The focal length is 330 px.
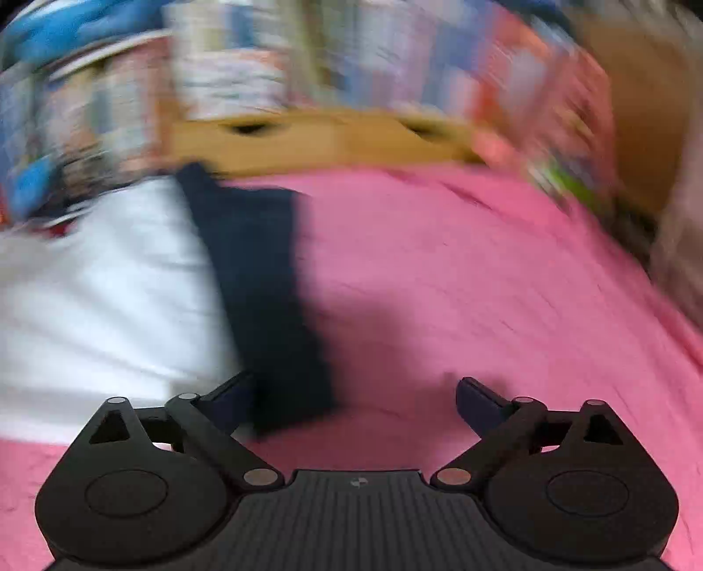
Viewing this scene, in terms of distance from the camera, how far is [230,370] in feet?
0.523

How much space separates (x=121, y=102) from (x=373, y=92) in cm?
38.0

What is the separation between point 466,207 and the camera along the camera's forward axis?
1.210 feet

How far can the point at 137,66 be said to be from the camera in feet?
0.964

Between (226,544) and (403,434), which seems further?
(403,434)

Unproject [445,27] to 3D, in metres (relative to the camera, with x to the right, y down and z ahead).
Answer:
(0.124, -0.394, 0.336)

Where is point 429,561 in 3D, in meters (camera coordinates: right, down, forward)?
(0.010, 0.037, 0.035)

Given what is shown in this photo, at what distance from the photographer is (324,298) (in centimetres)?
23.8

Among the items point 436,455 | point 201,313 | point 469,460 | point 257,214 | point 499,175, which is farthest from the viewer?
point 499,175

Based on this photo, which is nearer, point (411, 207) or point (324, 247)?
point (324, 247)

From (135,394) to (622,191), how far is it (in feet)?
1.852

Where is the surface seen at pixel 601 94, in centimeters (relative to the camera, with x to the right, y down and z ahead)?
(28.4, -24.4, 24.6)

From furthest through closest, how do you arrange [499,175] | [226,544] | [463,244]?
[499,175]
[463,244]
[226,544]

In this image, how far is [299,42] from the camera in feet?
1.171

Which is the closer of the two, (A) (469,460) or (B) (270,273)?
(A) (469,460)

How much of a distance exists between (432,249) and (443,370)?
145 millimetres

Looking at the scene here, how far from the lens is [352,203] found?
0.372m

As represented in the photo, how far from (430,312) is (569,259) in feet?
0.652

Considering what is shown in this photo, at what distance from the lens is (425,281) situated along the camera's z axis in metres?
0.262

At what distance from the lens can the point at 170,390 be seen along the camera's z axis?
14.7cm

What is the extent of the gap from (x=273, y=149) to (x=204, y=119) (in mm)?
106

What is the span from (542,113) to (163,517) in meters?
0.467

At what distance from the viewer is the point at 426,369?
7.55 inches
